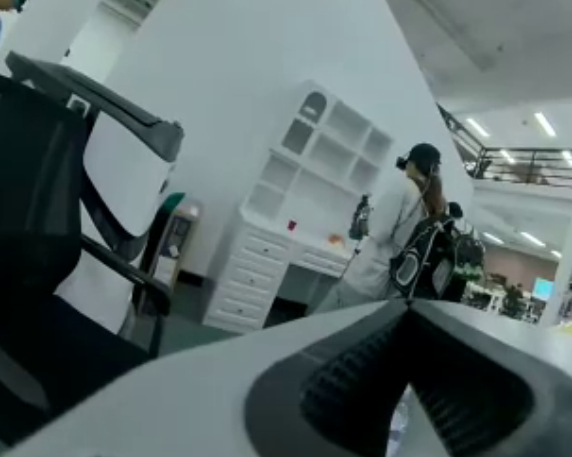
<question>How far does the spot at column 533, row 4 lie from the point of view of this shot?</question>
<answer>273.5 centimeters</answer>
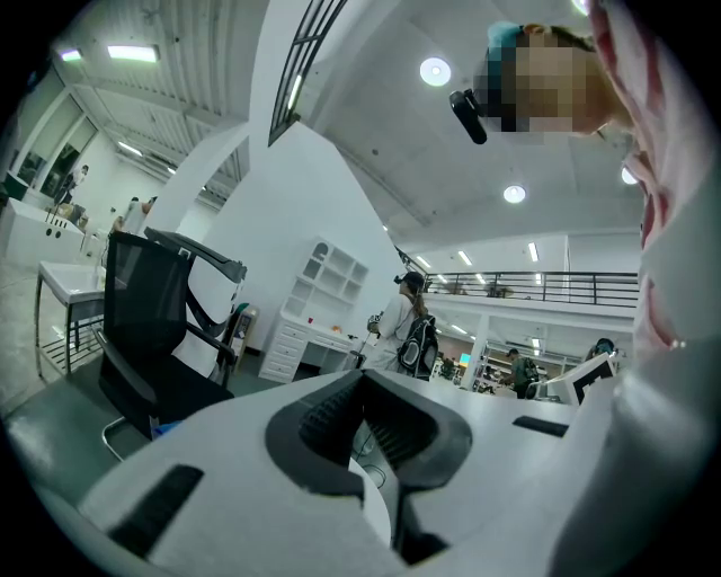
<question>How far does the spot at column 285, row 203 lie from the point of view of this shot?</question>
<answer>212.1 centimeters</answer>
